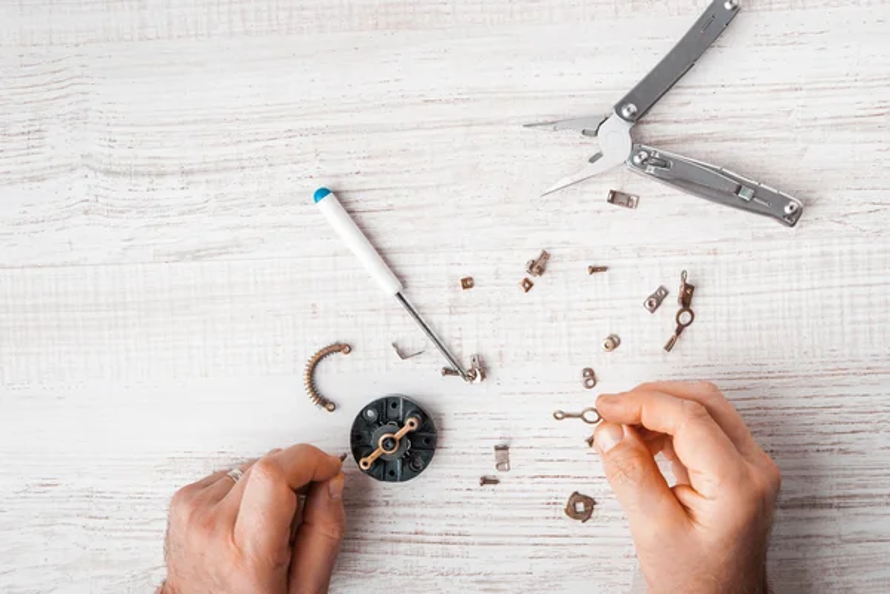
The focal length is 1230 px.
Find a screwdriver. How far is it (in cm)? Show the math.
Location: (376, 266)
Opposite edges: (316, 190), (467, 380)
Apparent size = √((467 − 316)² + (380 − 190)²) = 243 px
Actual size ≈ 13.4 cm
Depth = focal length × actual size / apparent size = 1230 × 13.4 / 243 = 67.8 cm
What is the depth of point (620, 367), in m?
0.687
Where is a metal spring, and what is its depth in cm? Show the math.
Location: (312, 371)
Opposite edges: (315, 404), (330, 345)
Apparent size = √((330 − 315)² + (404 − 345)²) = 61 px
Actual size ≈ 3.4 cm
Depth = focal length × actual size / apparent size = 1230 × 3.4 / 61 = 68.6 cm
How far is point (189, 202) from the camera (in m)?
0.699
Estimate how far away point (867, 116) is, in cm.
68.0
